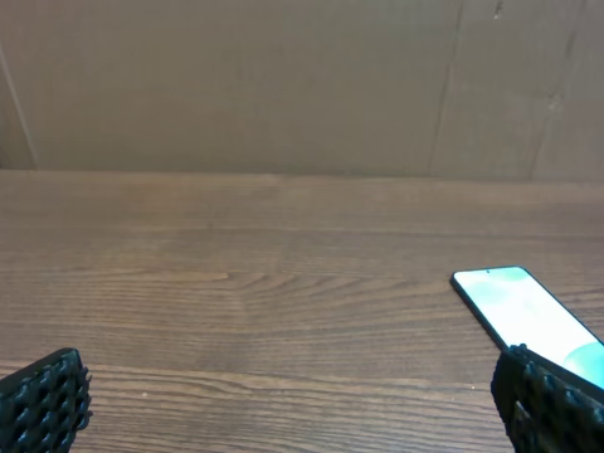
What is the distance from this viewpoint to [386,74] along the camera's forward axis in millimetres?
556

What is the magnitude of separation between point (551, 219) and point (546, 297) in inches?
7.22

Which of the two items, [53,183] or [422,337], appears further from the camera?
[53,183]

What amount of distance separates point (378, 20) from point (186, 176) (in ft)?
1.117

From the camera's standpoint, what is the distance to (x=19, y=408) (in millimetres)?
72

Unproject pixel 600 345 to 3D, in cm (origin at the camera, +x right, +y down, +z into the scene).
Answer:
(22.8, 9.1, 32.1)

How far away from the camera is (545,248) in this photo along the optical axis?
0.454 metres

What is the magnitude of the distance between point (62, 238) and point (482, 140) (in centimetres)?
56.7

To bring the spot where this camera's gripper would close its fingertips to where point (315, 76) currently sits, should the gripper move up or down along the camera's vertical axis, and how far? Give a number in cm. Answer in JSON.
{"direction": "up", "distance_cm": 24.0}

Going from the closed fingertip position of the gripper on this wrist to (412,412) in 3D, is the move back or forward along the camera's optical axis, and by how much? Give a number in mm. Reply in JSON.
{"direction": "forward", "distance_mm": 181}

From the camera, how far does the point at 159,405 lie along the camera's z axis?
27.5 centimetres

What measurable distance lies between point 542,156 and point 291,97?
37.0 cm

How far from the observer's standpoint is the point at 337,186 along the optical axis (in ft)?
1.920

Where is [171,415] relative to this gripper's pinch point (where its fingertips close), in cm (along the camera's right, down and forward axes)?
(-8.2, 9.3, 17.3)

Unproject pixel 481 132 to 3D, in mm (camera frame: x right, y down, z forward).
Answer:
(252, -132, 587)

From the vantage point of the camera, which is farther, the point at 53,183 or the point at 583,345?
the point at 53,183

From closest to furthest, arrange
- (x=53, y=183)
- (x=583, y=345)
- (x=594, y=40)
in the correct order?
1. (x=583, y=345)
2. (x=594, y=40)
3. (x=53, y=183)

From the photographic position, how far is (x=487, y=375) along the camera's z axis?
304mm

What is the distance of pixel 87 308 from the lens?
35.5 cm

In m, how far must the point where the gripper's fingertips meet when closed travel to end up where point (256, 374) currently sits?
0.220

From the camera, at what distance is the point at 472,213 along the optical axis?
0.522 metres

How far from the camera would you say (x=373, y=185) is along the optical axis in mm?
591

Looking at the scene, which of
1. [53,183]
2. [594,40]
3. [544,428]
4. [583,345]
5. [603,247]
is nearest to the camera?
[544,428]

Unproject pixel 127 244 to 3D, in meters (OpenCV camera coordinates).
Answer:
(-0.194, 0.020, 0.446)

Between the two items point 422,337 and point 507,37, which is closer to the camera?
point 422,337

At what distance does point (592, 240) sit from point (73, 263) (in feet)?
1.854

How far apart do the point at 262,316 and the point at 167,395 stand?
3.97 inches
